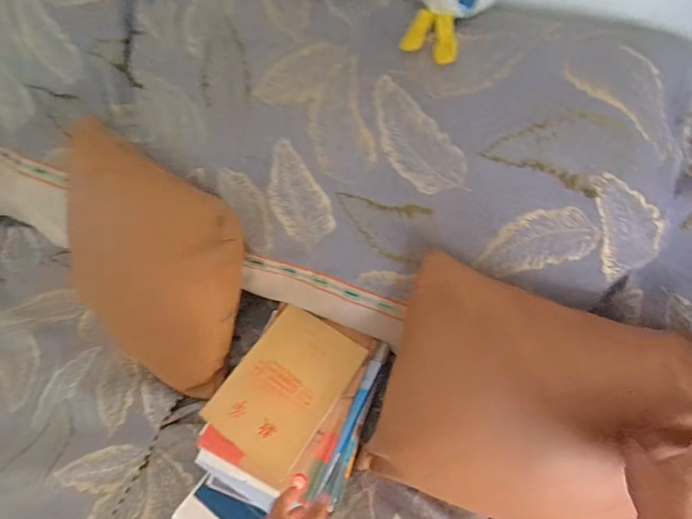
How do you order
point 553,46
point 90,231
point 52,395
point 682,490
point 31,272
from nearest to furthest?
point 682,490 < point 553,46 < point 90,231 < point 52,395 < point 31,272

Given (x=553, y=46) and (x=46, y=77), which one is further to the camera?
(x=46, y=77)

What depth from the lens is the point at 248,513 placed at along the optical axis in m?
0.64

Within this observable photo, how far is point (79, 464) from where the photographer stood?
69.3 cm

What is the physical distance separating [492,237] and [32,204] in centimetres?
94.4

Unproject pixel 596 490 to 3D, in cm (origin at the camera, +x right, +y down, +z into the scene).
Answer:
(37.0, 34.1, 57.1)

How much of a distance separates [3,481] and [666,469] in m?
1.00

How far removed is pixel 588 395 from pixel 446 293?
21.3 centimetres

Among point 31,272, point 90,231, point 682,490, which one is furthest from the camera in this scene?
point 31,272

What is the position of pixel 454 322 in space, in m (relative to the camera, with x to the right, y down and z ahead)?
(0.151, 0.087, 0.542)

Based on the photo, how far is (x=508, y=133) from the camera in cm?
50.6

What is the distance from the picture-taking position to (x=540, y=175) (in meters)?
0.52

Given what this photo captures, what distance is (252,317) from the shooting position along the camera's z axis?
0.83 meters

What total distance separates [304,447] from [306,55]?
24.44 inches

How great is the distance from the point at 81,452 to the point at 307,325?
46.4 centimetres

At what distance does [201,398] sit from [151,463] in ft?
0.43

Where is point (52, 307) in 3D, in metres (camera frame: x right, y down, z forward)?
(-0.668, 0.108, 0.879)

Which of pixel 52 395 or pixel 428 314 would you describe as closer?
pixel 428 314

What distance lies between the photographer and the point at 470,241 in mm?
568

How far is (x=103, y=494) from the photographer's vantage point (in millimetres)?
675

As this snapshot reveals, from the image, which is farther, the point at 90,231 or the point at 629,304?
the point at 90,231

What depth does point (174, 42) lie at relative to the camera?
0.64 meters

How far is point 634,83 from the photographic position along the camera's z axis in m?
0.48
